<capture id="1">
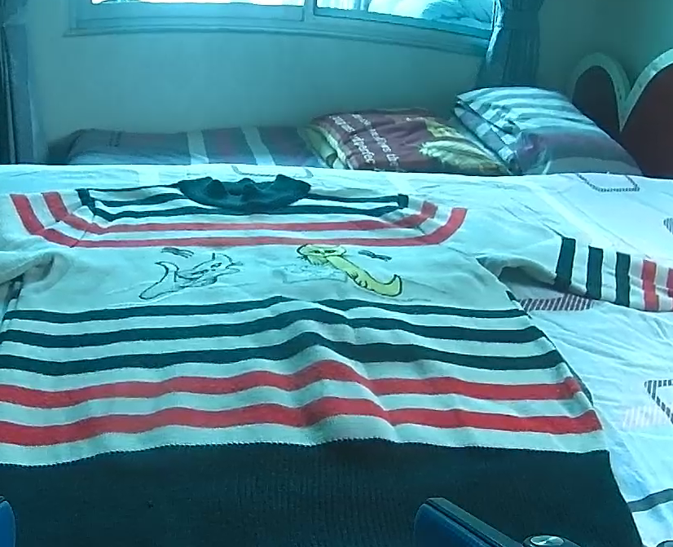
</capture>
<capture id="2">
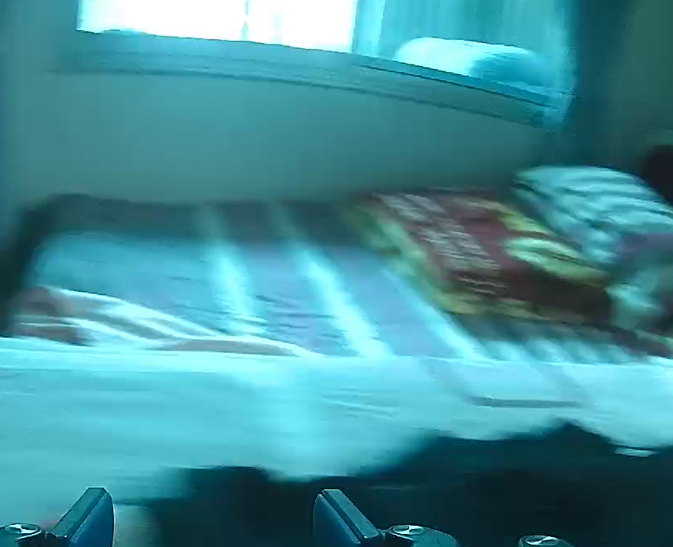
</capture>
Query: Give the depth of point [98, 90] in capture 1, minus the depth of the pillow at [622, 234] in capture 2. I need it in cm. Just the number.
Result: 54.6
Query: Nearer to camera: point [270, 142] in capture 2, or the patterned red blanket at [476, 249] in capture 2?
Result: patterned red blanket at [476, 249] in capture 2
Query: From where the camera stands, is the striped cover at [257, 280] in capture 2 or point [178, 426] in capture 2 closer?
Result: point [178, 426] in capture 2
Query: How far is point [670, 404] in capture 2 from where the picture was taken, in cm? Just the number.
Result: 40.9
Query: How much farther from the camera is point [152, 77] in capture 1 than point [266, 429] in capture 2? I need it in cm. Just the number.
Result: 179.5
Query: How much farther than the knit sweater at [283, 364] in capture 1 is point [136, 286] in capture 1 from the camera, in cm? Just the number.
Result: 9.4
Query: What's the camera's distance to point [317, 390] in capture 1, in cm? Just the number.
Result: 37.2
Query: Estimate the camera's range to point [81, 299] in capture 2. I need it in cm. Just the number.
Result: 91.6
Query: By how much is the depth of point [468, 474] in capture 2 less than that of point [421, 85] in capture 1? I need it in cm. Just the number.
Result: 209.3
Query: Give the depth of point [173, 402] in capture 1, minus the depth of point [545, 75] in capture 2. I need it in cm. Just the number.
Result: -180.0
